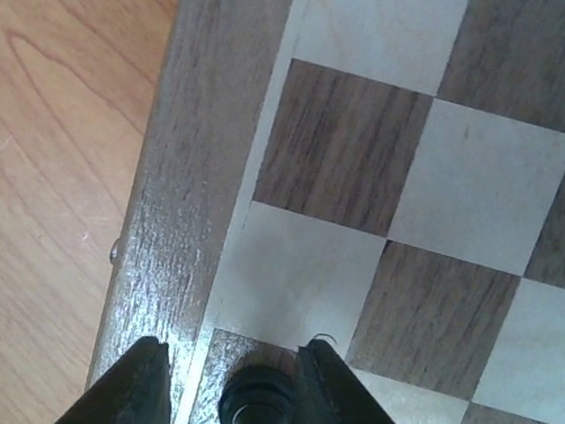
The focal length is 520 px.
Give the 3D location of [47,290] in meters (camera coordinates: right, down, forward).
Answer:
(-0.066, 0.022, 0.140)

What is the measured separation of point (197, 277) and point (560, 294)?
0.254ft

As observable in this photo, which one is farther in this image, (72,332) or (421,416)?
(72,332)

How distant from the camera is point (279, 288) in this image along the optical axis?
114mm

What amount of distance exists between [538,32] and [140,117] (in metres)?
0.091

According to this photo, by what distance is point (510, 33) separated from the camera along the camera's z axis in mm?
102

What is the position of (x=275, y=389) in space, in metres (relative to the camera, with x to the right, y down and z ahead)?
(-0.002, 0.039, 0.114)

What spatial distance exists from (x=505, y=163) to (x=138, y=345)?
0.262ft

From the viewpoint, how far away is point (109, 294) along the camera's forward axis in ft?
0.379

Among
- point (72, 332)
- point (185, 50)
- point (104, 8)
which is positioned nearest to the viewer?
point (185, 50)

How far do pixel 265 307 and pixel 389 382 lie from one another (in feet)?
0.108

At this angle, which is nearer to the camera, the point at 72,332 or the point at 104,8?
the point at 104,8

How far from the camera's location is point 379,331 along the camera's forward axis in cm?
11.7

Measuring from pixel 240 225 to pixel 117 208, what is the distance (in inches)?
1.68

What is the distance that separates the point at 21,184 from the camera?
0.133m

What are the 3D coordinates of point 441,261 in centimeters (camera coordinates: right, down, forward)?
(3.3, 1.0, 11.3)

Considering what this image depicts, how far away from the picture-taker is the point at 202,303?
115 mm

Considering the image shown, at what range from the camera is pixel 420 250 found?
0.113m

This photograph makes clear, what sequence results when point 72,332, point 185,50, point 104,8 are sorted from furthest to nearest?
point 72,332, point 104,8, point 185,50

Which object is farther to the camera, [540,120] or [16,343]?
[16,343]

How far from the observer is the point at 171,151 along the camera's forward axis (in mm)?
107

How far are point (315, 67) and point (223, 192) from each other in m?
0.032

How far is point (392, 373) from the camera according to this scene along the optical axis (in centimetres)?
11.9
